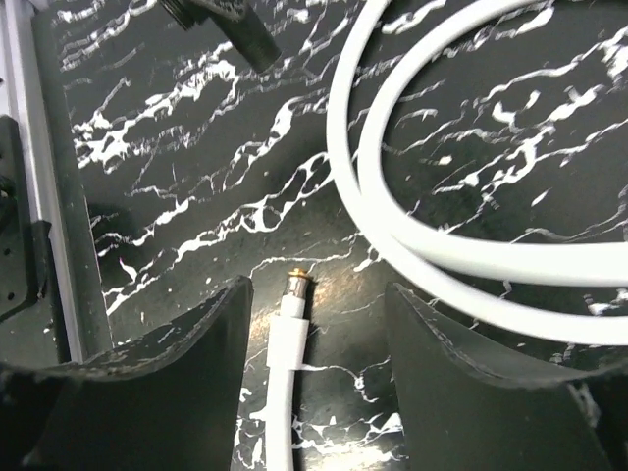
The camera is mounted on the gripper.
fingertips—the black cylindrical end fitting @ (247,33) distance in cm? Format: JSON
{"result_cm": 13.7}
